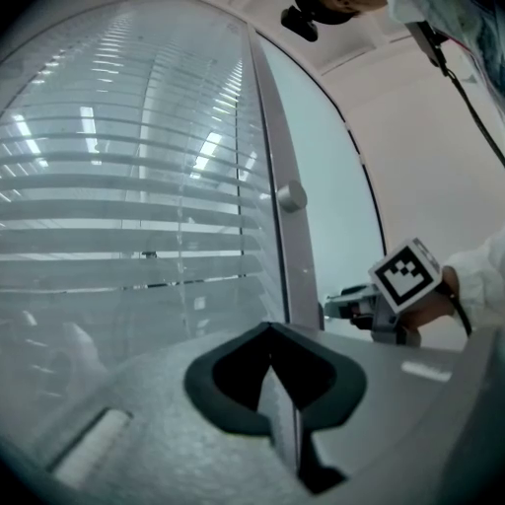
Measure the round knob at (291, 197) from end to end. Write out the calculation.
Real size: about 2.8 cm
Endpoints: (286, 184), (297, 210)
Apparent size = sqrt((297 - 286)^2 + (210 - 184)^2) = 28 px
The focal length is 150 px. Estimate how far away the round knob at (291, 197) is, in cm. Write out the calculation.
Distance from the camera = focal length * real size / apparent size = 150 * 2.8 / 28 = 15.0 cm
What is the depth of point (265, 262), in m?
0.138
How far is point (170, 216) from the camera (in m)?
0.109
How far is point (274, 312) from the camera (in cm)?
13.4
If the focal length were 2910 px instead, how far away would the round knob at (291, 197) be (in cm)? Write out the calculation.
Distance from the camera = focal length * real size / apparent size = 2910 * 2.8 / 28 = 291.0 cm
